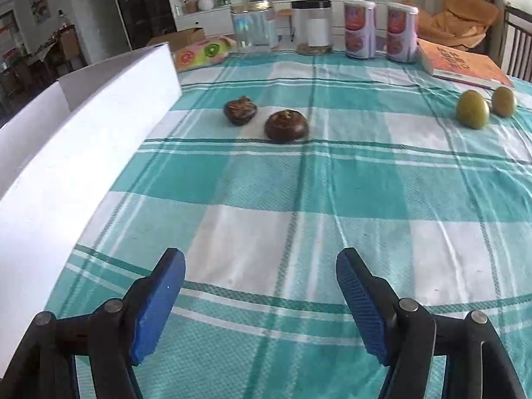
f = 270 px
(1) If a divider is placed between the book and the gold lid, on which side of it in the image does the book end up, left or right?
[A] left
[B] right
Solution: B
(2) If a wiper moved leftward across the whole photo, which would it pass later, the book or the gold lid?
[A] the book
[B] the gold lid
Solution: B
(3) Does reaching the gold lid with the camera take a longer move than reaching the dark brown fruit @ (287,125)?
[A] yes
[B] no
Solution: A
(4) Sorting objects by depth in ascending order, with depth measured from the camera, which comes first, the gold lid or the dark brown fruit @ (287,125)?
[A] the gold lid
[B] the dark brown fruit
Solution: B
